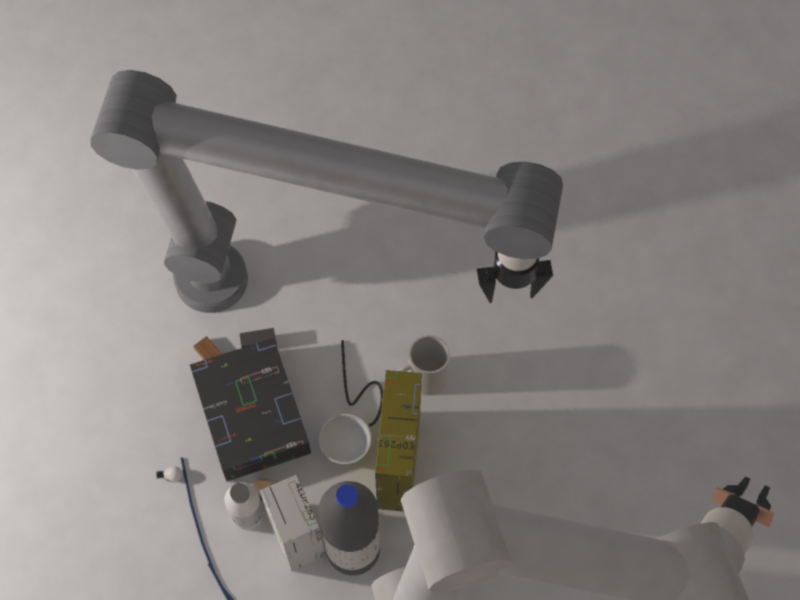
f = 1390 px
Could you tell me how far apart the box located at [397, 438] and the bottle located at [350, 527] really are? Report lengths in centimeters. Round it.
=> 18
Is the camera closer to the bottle located at [350, 527] than to point [215, 70]?
=> Yes.
Give me the depth of point [542, 80]. Report lengths in centimeters. Round it.
=> 263
Ranking point [433, 506] and point [281, 282] by distance from the camera, which comes out farther?
=> point [281, 282]
Report the depth value at the box located at [397, 438]. Report lengths in centimeters. Round it.
=> 213
Looking at this photo, what's the depth of point [730, 580]? Report lengths in centimeters. Round it.
=> 175
